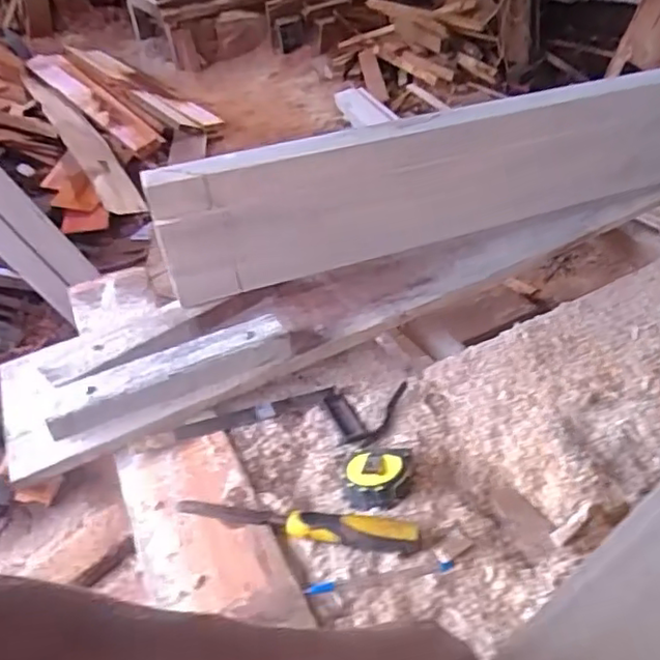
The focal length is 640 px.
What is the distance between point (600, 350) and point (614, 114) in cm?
39.8

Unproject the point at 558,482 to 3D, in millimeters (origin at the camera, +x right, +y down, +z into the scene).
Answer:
(242, 160, 664)

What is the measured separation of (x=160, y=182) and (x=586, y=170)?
632 mm

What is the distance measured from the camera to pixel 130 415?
2.591 feet

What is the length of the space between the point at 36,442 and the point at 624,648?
653 millimetres

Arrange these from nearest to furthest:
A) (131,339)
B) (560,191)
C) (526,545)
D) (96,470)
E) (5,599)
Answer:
(5,599) < (526,545) < (131,339) < (560,191) < (96,470)

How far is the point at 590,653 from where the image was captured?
0.408 m

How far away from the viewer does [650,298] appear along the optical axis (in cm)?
89.3

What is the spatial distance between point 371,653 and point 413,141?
0.679 meters

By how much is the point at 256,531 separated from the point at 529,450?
302mm

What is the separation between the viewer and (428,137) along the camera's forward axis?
889 mm

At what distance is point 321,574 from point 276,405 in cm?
24.9

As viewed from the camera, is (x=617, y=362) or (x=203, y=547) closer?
(x=203, y=547)

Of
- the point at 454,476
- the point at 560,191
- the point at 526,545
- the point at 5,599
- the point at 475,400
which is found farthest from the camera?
the point at 560,191

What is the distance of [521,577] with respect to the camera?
59.2 cm

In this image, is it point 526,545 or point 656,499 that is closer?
point 656,499

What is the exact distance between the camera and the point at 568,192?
38.83 inches

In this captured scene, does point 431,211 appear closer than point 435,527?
No

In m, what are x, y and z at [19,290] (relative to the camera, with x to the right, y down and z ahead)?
(-1.181, -0.157, 2.600)

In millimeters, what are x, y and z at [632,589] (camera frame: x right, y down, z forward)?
(209, 179, 434)

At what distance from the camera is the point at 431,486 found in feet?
2.251

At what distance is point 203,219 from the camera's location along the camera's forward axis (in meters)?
0.847

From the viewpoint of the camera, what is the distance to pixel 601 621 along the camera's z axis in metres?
0.420
